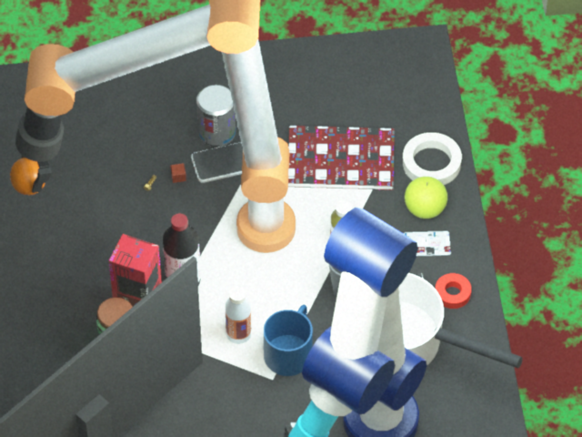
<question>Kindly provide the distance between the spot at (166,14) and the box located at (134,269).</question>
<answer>~1.8m</answer>
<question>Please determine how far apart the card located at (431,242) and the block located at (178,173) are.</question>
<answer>~0.5m</answer>
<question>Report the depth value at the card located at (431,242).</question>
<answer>~4.8m</answer>
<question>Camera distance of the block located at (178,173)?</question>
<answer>~4.9m</answer>
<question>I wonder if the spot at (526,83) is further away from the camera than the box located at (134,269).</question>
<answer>Yes</answer>
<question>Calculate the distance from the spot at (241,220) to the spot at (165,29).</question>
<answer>~0.6m</answer>
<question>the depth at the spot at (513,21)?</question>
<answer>~6.2m</answer>
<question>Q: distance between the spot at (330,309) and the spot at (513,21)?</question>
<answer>~1.7m</answer>
